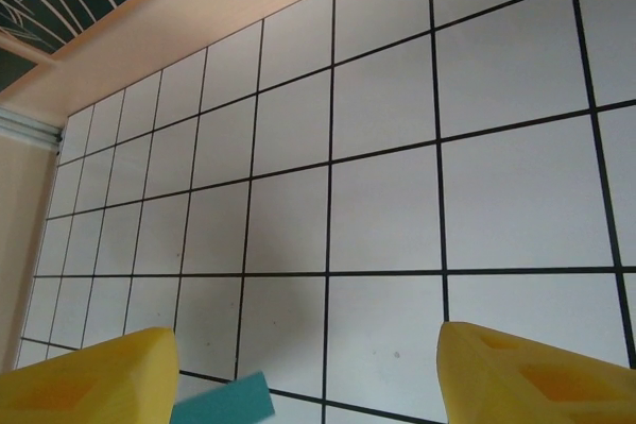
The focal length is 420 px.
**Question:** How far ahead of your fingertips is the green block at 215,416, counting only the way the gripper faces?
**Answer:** 3.8 in more.

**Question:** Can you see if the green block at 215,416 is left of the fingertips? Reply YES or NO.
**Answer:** YES

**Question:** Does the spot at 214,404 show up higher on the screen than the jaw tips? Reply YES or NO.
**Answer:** NO.

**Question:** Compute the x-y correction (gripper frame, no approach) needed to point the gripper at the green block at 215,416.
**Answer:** Go 2.0 in to the left and 6.4 in down.

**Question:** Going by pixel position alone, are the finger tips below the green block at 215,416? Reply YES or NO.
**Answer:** NO.

